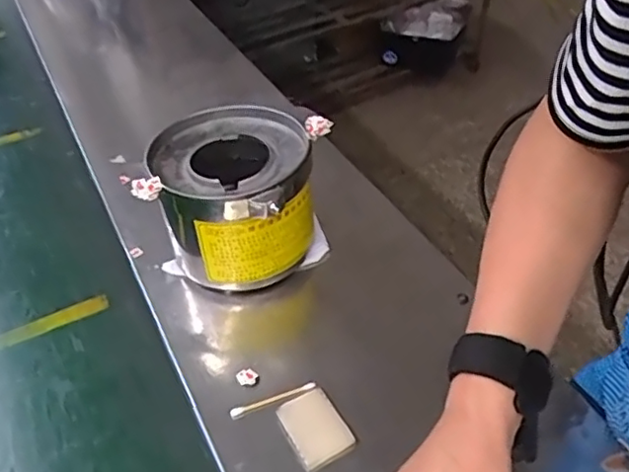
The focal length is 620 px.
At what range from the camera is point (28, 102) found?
861 mm

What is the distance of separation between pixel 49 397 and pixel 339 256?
28.2 centimetres

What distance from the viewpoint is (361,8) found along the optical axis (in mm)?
1837

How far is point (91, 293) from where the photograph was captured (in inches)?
23.83

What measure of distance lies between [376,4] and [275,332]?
1550 millimetres

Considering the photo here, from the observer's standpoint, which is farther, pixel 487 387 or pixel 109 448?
pixel 109 448

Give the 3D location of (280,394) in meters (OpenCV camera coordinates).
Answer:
(-0.026, 0.124, 0.482)

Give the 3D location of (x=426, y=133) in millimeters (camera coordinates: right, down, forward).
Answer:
(357, -327, 1978)

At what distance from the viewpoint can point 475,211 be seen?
1.83 m

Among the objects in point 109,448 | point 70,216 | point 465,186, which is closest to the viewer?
point 109,448

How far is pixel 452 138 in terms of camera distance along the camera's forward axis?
2.00m

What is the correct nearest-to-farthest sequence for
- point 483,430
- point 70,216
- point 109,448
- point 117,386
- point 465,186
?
1. point 483,430
2. point 109,448
3. point 117,386
4. point 70,216
5. point 465,186

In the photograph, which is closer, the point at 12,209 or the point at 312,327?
the point at 312,327

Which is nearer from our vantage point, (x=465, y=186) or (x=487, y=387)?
(x=487, y=387)

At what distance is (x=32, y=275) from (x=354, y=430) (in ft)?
1.22

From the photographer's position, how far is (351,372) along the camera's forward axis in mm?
497

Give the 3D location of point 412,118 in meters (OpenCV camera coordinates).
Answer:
(0.316, -0.381, 1.998)

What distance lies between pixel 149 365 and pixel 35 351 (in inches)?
4.10

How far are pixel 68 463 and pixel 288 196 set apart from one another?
0.27 metres

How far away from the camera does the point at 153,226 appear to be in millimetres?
626

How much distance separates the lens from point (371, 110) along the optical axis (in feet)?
6.41

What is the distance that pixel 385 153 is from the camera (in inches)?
72.47

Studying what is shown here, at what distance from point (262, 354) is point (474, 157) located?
1.60m
